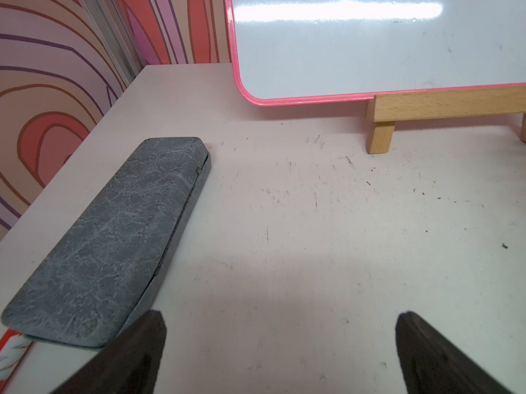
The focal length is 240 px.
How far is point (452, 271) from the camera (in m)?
0.168
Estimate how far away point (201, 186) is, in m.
0.222
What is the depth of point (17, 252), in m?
0.197
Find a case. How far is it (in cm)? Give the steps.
Location: (106, 239)
Edges: (72, 225), (157, 294)
Size in the image = √((157 − 72)² + (294 − 225)²) = 109 px
Real size ≈ 7.9 cm
Depth = focal length × real size ÷ size in the image = 240 × 7.9 ÷ 109 = 17.4 cm
